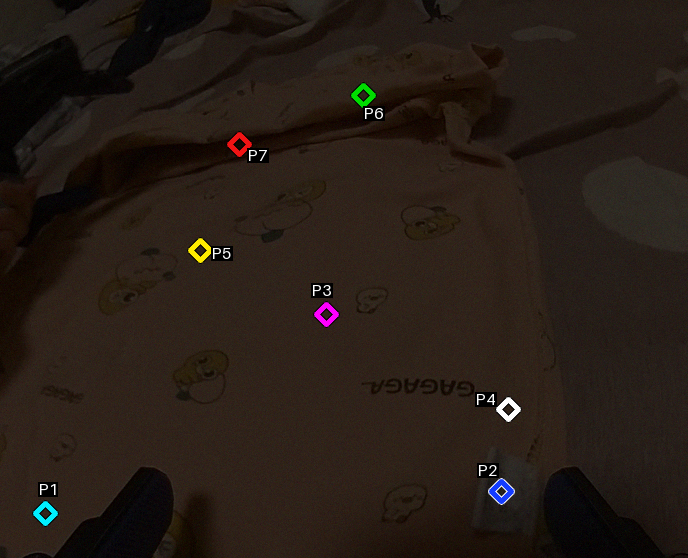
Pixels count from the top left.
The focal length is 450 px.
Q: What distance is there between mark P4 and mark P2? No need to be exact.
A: 2 centimetres
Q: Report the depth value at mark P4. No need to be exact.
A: 11 centimetres
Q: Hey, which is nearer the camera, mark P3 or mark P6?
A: mark P3
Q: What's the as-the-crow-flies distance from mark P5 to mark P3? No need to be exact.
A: 8 centimetres
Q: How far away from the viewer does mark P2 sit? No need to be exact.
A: 9 centimetres
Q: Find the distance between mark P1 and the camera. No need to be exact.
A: 12 centimetres
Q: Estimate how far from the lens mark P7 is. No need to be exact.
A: 27 centimetres
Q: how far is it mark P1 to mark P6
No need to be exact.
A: 24 centimetres
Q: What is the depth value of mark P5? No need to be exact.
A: 20 centimetres
